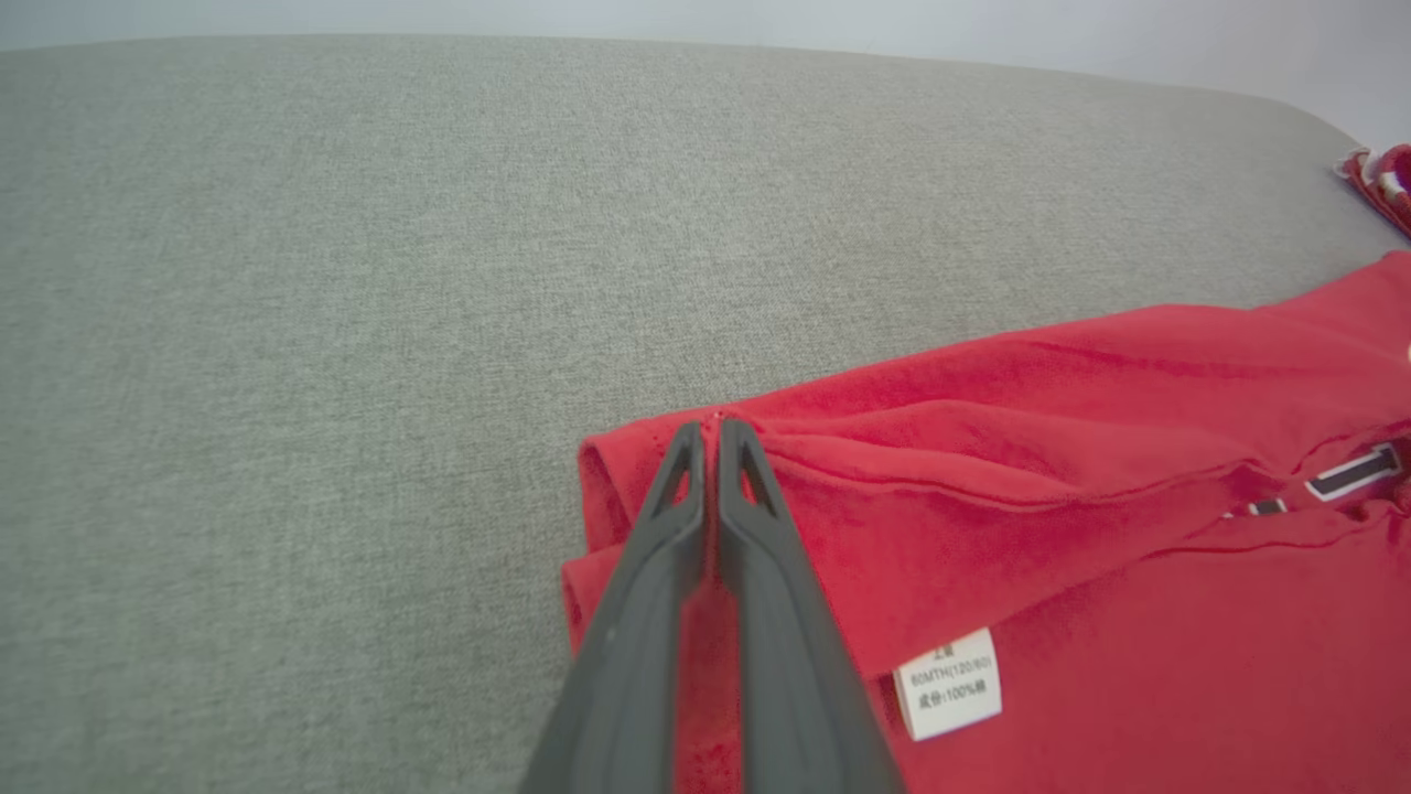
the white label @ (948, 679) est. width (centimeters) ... 1.6
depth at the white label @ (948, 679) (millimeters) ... 112
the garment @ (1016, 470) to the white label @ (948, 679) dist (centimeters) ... 5.1
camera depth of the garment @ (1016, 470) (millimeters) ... 129
